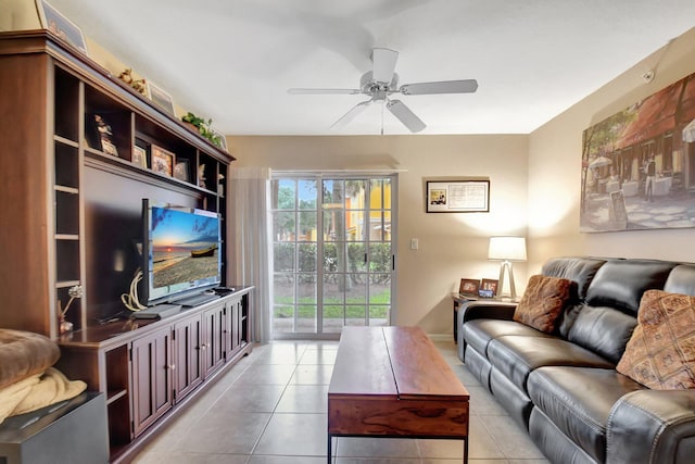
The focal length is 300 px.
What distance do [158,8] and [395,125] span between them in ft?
7.52

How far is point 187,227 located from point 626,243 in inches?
133

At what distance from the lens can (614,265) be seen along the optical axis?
2107 millimetres

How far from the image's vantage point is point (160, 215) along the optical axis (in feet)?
6.87

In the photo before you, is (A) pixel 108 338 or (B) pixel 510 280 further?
(B) pixel 510 280

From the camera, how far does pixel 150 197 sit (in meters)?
2.40

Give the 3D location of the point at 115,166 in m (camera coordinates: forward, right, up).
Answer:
(2.01, -1.53, 0.43)

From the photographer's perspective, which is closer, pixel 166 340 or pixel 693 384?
pixel 693 384

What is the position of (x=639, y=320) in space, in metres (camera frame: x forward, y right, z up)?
(1.66, 1.59, -0.48)

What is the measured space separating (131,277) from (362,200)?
2.44 m

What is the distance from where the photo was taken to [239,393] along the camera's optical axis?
2396 millimetres

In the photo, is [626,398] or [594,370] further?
[594,370]

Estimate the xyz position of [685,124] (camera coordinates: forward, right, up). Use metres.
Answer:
(1.82, 2.03, 0.64)

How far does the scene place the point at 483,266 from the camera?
3.61m

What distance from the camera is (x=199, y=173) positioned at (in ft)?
9.62

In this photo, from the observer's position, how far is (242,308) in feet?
10.9

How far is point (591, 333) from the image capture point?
201 cm

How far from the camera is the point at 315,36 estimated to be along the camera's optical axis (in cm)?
189

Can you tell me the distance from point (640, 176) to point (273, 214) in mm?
3393

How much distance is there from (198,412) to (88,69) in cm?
222

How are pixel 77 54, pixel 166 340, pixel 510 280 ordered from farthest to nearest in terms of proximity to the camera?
1. pixel 510 280
2. pixel 166 340
3. pixel 77 54

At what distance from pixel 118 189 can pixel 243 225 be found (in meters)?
1.56

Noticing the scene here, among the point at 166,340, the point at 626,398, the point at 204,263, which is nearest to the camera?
the point at 626,398
